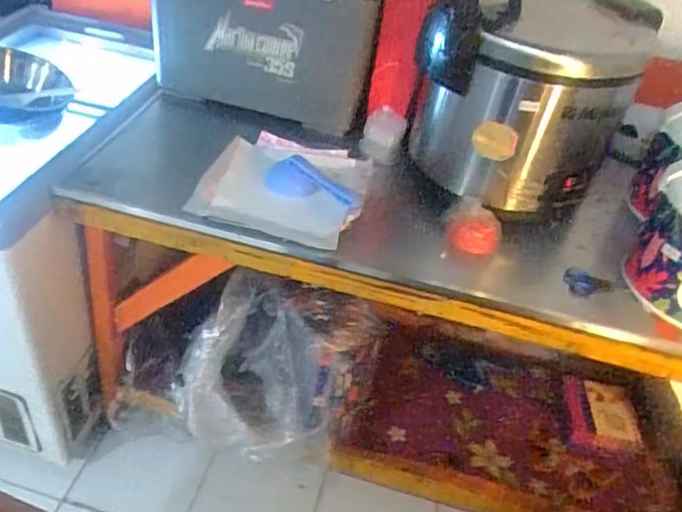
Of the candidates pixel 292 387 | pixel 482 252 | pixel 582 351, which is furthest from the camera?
pixel 292 387

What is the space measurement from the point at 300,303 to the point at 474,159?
0.464m

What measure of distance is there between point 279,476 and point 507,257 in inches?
29.68

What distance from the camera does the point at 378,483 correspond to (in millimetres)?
1604

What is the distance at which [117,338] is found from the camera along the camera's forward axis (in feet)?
4.595

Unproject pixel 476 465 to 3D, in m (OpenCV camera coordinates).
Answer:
(0.337, 0.524, 1.542)

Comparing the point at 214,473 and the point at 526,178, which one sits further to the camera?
the point at 214,473

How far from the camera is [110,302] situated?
1347 mm

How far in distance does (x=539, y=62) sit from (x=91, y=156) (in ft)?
2.729

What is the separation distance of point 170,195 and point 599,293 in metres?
0.805

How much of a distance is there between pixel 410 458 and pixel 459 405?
19.9 centimetres

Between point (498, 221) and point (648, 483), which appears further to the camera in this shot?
point (648, 483)

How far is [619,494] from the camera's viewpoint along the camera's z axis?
1482 millimetres

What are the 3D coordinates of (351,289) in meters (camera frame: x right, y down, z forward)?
(0.017, 0.061, 1.099)

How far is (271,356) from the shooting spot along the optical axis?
4.427 ft

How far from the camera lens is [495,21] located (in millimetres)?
1194

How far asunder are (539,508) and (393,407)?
0.473 metres

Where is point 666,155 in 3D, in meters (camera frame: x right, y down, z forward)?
(0.670, -0.207, 1.310)

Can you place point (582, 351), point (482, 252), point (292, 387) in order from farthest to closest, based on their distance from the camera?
point (292, 387) > point (482, 252) > point (582, 351)

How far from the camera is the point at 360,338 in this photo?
4.180 feet

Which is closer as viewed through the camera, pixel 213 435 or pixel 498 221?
pixel 498 221

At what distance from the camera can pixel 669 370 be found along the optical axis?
107.8 centimetres

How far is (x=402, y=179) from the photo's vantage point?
132.9 cm
